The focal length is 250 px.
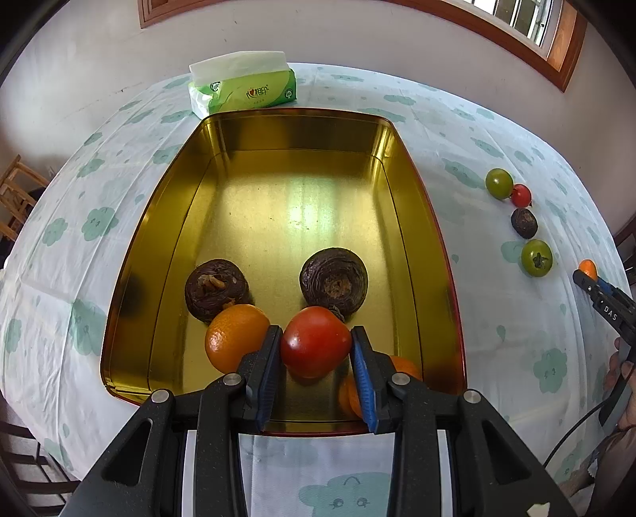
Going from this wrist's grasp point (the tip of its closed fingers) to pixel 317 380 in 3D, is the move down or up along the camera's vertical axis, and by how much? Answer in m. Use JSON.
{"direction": "down", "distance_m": 0.029}

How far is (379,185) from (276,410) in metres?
0.198

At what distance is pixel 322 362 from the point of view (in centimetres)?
10.1

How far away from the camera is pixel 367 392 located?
3.00 inches

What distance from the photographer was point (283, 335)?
4.31 inches

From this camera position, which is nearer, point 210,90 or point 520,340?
point 520,340

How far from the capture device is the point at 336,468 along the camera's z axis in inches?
4.16

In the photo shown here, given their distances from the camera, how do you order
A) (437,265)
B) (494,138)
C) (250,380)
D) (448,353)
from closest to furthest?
1. (250,380)
2. (448,353)
3. (437,265)
4. (494,138)

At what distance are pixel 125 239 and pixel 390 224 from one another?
23.1 centimetres

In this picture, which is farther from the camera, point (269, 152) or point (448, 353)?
point (269, 152)

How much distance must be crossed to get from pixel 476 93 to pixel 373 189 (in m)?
0.791

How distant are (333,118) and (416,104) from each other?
26.5cm

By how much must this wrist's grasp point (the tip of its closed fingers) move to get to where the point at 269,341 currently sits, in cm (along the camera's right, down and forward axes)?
(-2.0, -0.4, -2.8)

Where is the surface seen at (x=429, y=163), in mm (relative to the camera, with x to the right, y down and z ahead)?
(129, -121, 240)

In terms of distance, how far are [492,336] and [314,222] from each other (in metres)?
0.166

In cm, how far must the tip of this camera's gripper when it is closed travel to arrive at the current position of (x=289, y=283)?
4.2

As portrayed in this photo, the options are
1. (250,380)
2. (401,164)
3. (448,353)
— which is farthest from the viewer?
(401,164)

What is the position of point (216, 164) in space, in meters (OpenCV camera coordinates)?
(-0.099, -0.105, 0.212)

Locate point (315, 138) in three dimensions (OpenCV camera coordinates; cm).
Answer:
(-0.1, -12.8, 21.6)

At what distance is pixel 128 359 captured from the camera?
0.329 ft

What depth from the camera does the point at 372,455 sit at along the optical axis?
0.110 metres

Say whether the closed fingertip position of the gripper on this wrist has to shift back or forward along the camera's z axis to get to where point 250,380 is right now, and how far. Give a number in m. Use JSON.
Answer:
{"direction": "back", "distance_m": 0.054}

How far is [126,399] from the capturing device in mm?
79

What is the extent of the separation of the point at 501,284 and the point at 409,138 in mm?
207

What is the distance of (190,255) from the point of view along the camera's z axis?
0.538ft

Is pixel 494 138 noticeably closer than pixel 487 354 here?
No

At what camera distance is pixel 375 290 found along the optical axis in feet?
0.527
